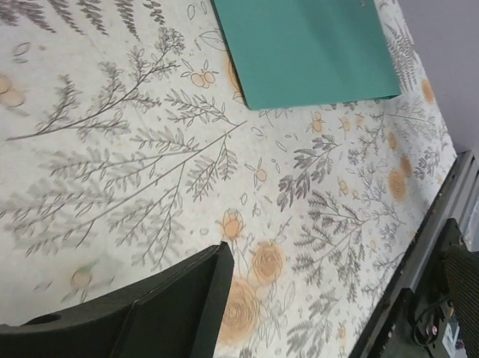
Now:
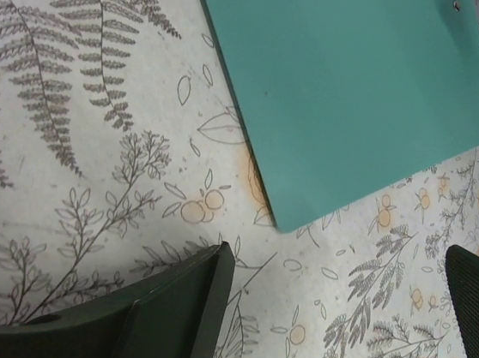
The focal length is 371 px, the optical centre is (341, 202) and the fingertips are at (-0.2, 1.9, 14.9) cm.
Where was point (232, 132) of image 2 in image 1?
[218, 43]
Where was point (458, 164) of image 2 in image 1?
[371, 110]
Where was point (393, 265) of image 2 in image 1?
[325, 158]
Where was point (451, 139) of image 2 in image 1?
[363, 87]
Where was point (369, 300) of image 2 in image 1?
[308, 173]
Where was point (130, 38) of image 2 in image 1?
out of view
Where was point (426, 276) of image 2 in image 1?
[349, 175]
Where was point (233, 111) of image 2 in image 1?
[219, 32]
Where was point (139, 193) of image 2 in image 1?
[168, 60]
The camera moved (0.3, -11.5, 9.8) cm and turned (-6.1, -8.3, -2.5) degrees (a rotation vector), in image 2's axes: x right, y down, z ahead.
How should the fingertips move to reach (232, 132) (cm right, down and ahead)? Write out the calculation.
In image 1: (218, 43)
Lens distortion: small
Without the rotation = (218, 43) rotated by (6.1, 8.3, 2.5) degrees = (278, -4)
Disparity in y = -4 - 132 = -136 px
Pixels from centre = -4 - 202 = -206 px
Depth = (focal length × move down - pixels from centre × move ahead) / disparity = (371 × (-11.5) - (-206) × 9.8) / (-136) = (-4266.5 - (-2018.8)) / (-136) = -2247.7 / (-136) = 16.5 cm
Right of the camera = (x - centre x) × depth / focal length = (232 - 341) × 16.5 / 371 = -4.8 cm
Down from the camera = (y - centre y) × depth / focal length = (132 - 202) × 16.5 / 371 = -3.1 cm
From the fingertips = (right, down, depth) - fingertips = (-4.8, -3.1, 16.5) - (-0.2, 1.9, 14.9) = (-4.6, -5.0, 1.6) cm
If I closed now, would that point be between the fingertips? no
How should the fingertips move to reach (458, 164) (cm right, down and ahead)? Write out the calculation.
In image 1: (371, 110)
Lens distortion: small
Without the rotation = (371, 110) rotated by (6.1, 8.3, 2.5) degrees = (433, 67)
Disparity in y = 67 - 164 = -97 px
Pixels from centre = 67 - 202 = -135 px
Depth = (focal length × move down - pixels from centre × move ahead) / disparity = (371 × (-11.5) - (-135) × 9.8) / (-97) = (-4266.5 - (-1323)) / (-97) = -2943.5 / (-97) = 30.3 cm
Right of the camera = (x - centre x) × depth / focal length = (458 - 341) × 30.3 / 371 = 9.6 cm
Down from the camera = (y - centre y) × depth / focal length = (164 - 202) × 30.3 / 371 = -3.1 cm
From the fingertips = (right, down, depth) - fingertips = (9.6, -3.1, 30.3) - (-0.2, 1.9, 14.9) = (9.8, -5.0, 15.4) cm
If I closed now, would that point be between the fingertips? no
